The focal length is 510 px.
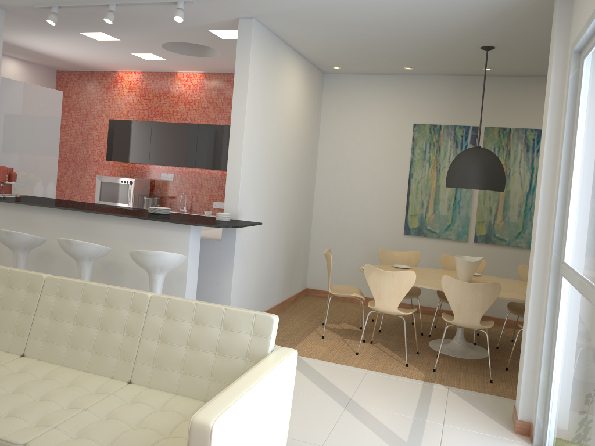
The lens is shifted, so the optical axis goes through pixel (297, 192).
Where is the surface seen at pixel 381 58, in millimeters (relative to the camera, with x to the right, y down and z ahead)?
(1015, -1624, 6216)

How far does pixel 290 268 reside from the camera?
6705 millimetres

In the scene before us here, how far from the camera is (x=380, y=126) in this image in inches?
279

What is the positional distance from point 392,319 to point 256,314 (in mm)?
4083

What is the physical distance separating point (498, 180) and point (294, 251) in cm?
276

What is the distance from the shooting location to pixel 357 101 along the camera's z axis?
719cm

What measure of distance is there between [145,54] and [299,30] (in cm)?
279

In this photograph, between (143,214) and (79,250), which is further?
(143,214)

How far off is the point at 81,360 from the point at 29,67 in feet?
22.7

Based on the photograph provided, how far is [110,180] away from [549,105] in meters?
6.44

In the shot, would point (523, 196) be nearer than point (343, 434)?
No

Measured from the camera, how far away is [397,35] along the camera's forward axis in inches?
206

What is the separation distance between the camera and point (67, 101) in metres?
8.86

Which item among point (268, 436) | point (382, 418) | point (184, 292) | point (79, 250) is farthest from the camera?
point (184, 292)

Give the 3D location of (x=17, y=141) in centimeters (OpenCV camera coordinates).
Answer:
(-325, -59, 596)

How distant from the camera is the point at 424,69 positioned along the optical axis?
21.8ft

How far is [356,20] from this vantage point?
485 cm

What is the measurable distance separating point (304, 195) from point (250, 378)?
4.73 m

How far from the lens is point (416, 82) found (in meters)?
6.93

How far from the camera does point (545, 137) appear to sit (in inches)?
141

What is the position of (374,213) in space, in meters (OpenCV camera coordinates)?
(1.07, 0.29, 7.12)

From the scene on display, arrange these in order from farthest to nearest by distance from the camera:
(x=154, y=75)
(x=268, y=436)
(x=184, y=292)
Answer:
(x=154, y=75)
(x=184, y=292)
(x=268, y=436)

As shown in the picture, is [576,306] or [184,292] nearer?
[576,306]
